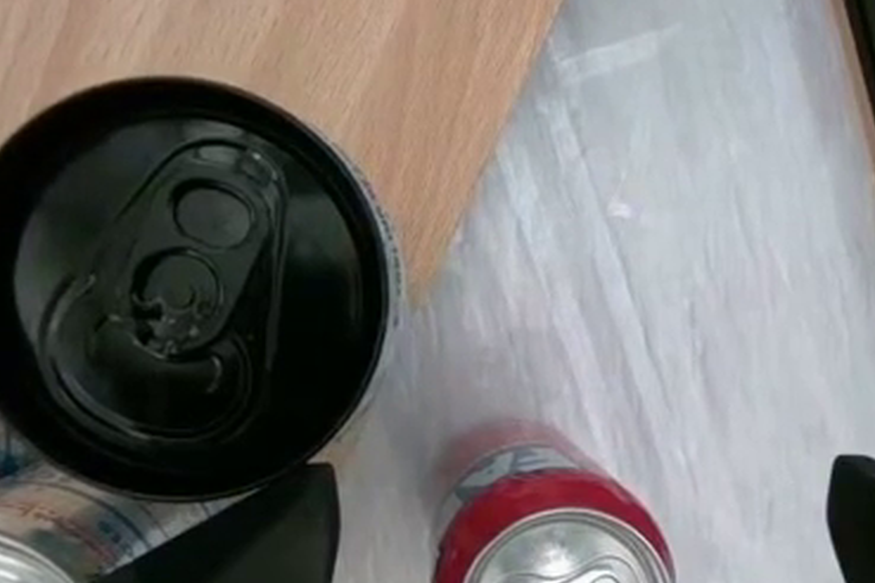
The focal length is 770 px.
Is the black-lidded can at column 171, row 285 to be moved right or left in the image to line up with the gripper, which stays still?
right
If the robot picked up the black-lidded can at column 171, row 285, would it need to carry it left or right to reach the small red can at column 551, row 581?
right
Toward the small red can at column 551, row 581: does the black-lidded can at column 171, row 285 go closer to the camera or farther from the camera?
farther
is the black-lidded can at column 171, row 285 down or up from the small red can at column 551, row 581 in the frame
up
